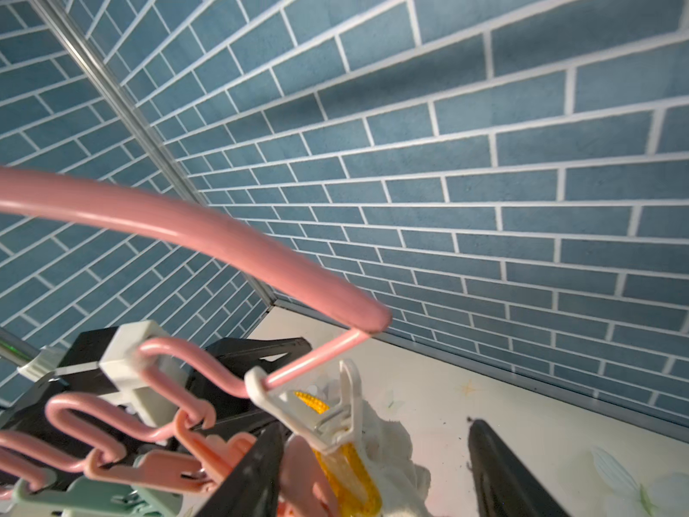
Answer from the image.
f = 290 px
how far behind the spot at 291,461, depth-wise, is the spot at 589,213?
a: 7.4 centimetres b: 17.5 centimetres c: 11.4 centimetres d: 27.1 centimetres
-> b
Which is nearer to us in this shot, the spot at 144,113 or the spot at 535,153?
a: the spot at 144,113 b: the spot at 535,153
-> b
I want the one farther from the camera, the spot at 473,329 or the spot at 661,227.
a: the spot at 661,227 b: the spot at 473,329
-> b
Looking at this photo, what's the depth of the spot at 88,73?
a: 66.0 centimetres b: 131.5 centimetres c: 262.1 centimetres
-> a
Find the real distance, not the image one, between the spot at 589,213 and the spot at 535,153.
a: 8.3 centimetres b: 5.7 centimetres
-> a
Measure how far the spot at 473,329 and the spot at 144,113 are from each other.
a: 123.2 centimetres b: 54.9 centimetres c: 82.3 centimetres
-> c
